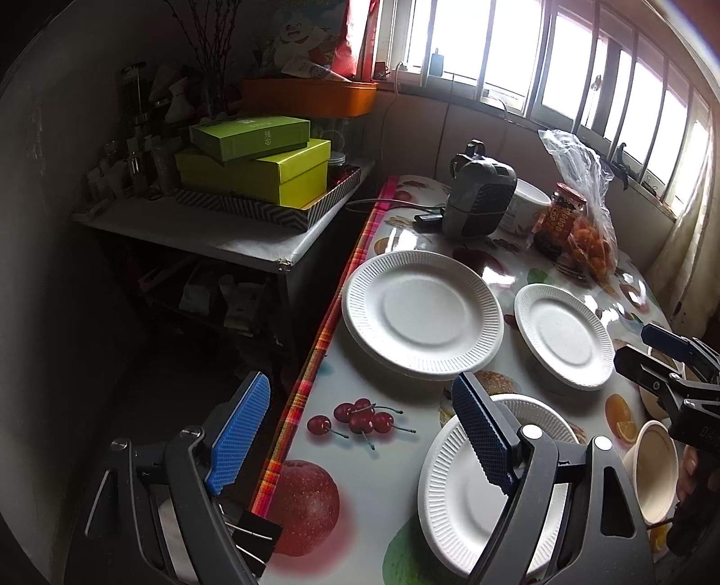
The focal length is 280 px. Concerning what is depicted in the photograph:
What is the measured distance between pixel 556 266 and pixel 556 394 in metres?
0.28

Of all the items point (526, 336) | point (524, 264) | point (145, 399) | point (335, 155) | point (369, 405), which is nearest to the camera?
point (369, 405)

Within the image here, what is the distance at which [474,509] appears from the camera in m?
0.16

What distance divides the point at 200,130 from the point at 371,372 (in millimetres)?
453

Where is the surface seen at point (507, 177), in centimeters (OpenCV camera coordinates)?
(21.5, -18.0, 32.9)

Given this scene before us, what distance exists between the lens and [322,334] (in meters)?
0.27

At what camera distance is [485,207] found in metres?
0.35

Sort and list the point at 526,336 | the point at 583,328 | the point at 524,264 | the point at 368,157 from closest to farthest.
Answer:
the point at 526,336 < the point at 583,328 < the point at 524,264 < the point at 368,157

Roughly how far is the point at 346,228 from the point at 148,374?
2.931ft

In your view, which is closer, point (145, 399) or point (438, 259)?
point (438, 259)

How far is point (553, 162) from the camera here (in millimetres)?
520

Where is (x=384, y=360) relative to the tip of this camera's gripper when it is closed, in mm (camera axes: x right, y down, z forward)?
(23, 16, 106)

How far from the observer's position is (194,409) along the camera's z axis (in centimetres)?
75.0

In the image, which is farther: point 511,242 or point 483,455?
point 511,242

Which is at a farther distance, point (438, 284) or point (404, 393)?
point (438, 284)

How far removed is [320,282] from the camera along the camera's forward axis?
0.54 meters

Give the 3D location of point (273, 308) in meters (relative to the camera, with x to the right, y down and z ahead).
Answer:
(-0.188, 0.014, 0.595)

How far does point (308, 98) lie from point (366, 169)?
0.775 ft

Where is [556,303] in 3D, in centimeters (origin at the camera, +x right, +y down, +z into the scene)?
(28.5, 0.1, 32.4)

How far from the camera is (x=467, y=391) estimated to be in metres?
0.10

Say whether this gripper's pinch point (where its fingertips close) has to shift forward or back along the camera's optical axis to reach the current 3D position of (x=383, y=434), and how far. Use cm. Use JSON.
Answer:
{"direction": "forward", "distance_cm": 7.4}

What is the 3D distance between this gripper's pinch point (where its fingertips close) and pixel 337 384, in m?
0.11

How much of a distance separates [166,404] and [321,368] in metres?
0.85

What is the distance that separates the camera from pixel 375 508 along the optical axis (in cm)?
16.2

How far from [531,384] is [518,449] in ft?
0.75

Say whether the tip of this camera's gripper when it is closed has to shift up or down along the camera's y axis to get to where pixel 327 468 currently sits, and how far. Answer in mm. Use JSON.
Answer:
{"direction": "down", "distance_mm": 91}

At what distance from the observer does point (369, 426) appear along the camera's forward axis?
8.18 inches
